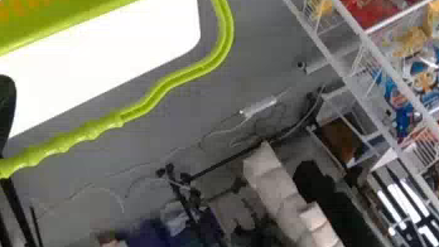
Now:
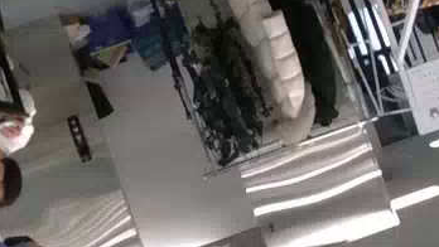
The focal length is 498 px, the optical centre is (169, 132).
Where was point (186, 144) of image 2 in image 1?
out of view
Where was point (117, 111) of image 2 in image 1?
out of view
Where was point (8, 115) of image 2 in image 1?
out of view
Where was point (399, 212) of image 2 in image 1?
out of view
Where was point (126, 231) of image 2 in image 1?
out of view
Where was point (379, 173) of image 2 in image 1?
out of view
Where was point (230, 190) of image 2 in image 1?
out of view
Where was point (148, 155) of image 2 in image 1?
out of view
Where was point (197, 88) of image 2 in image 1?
out of view
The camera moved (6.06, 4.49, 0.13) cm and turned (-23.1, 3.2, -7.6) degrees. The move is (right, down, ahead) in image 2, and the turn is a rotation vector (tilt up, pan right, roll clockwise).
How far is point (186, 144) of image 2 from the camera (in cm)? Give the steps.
In image 1: out of view, so can't triangulate
Estimated depth ≈ 473.2 cm
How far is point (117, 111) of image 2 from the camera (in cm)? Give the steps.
In image 1: out of view, so can't triangulate
Estimated depth ≈ 492.1 cm
